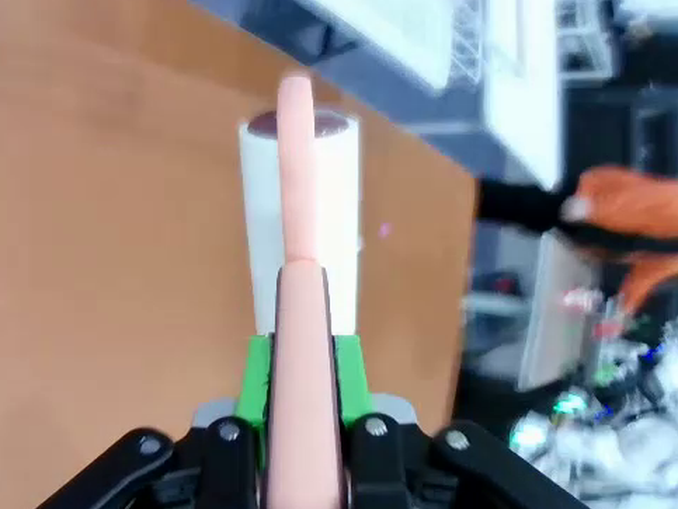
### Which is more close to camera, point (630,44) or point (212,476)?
Point (212,476)

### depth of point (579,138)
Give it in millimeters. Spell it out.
Four thousand seven hundred twenty-two millimetres

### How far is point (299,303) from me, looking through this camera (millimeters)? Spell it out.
One hundred fifty-four millimetres

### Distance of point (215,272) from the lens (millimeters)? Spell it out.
Five hundred fifty-one millimetres

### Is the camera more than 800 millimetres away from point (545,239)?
Yes

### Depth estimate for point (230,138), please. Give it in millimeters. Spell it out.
Five hundred fifty-four millimetres

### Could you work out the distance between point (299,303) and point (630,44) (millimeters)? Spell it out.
Five thousand six hundred nine millimetres

